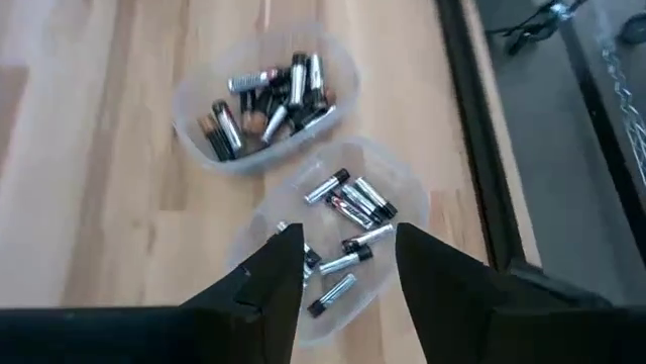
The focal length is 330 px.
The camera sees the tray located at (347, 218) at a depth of 11 inches.
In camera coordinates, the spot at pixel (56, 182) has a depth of 11 inches.
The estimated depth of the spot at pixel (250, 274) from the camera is 3 inches.
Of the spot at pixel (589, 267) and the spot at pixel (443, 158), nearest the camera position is the spot at pixel (443, 158).
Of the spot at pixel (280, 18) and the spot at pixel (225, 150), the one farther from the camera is the spot at pixel (280, 18).
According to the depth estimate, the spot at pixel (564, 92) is 49 inches from the camera.
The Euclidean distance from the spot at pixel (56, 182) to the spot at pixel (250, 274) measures 11 inches.
